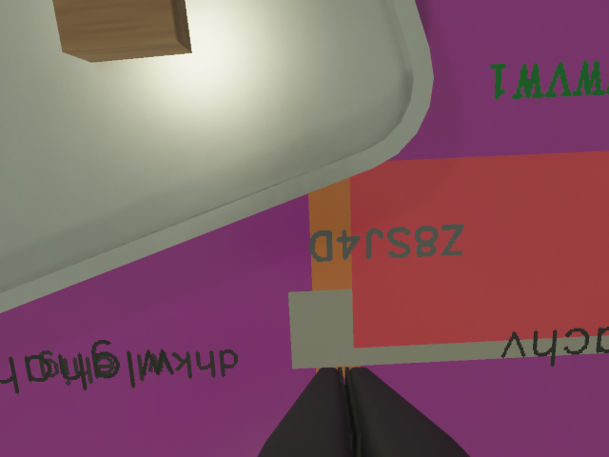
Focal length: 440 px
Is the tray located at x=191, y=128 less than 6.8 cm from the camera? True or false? False
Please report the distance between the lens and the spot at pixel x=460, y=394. The spot at pixel x=460, y=394 appears at a camera distance of 18.5 cm.
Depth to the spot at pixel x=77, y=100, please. Looking through the camera, the spot at pixel x=77, y=100 is about 15.5 cm away.
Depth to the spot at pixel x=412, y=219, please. The spot at pixel x=412, y=219 sits 16.9 cm from the camera.
